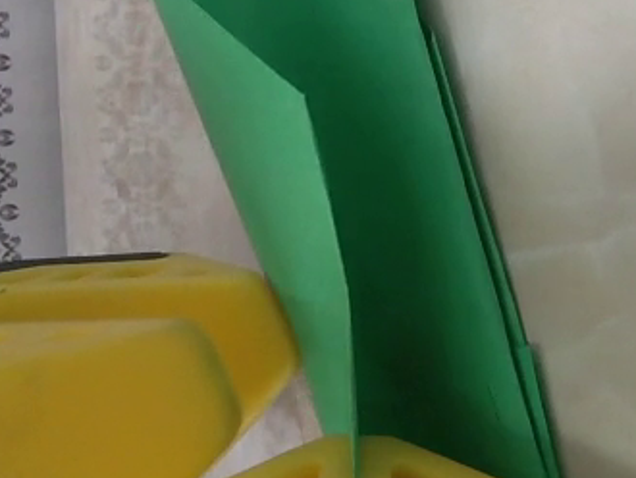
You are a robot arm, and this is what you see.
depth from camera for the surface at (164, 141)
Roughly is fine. 0.25 meters
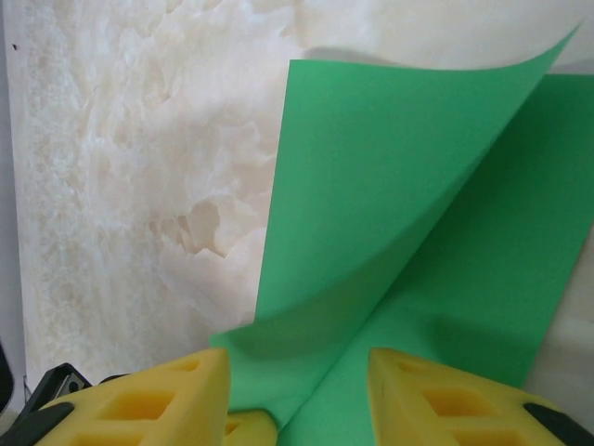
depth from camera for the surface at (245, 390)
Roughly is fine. 0.14 meters
